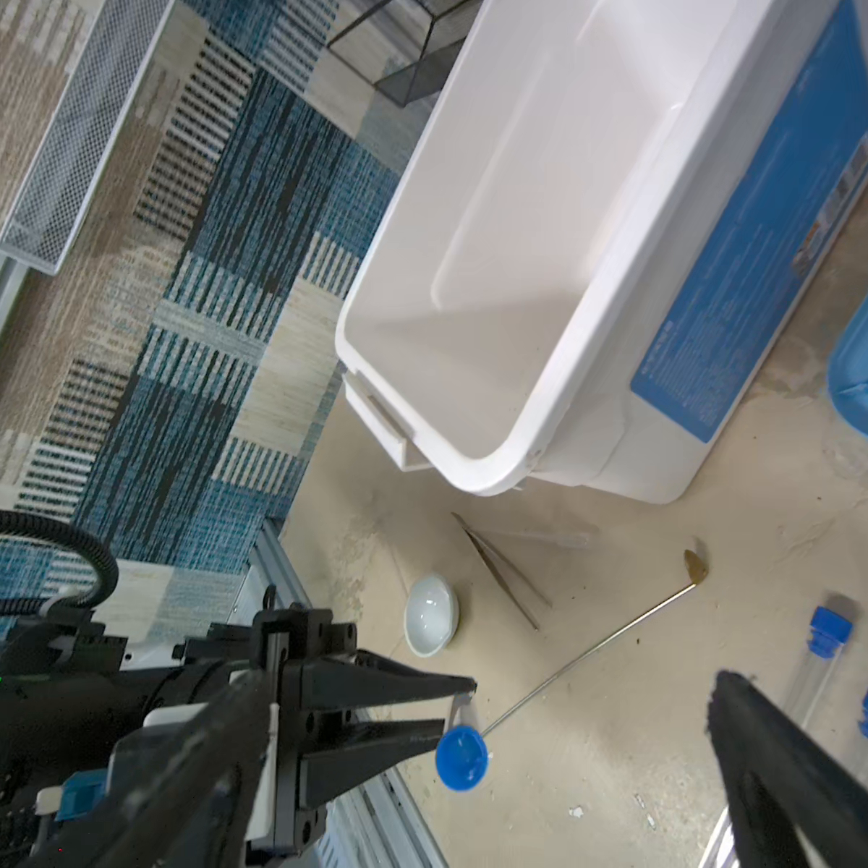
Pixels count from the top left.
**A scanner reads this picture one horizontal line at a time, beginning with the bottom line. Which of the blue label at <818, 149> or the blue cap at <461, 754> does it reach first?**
the blue cap

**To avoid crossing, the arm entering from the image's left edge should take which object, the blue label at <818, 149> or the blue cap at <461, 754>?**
the blue cap

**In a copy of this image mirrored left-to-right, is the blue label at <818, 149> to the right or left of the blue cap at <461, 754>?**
left

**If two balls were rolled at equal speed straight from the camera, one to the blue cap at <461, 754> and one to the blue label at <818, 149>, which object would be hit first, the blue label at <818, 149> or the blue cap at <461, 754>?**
the blue cap

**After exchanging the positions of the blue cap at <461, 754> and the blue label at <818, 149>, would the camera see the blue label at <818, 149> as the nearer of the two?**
yes

